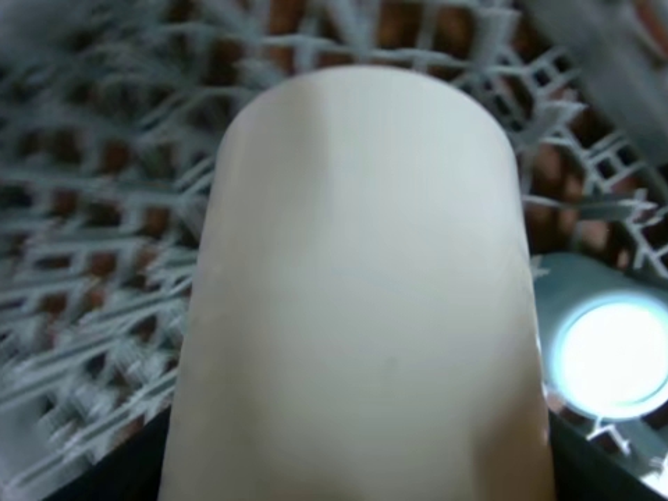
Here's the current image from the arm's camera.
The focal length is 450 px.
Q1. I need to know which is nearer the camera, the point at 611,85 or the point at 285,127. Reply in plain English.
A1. Between the point at 611,85 and the point at 285,127, the one closer to the camera is the point at 285,127.

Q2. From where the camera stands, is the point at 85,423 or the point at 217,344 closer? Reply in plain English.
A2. Comparing the point at 85,423 with the point at 217,344, the nearer to the camera is the point at 217,344.

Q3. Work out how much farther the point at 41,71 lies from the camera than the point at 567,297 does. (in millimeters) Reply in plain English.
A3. The difference in camera distance, the point at 41,71 minus the point at 567,297, is 144 mm.

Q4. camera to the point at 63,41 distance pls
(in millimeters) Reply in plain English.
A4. The scene depth at the point at 63,41 is 335 mm.

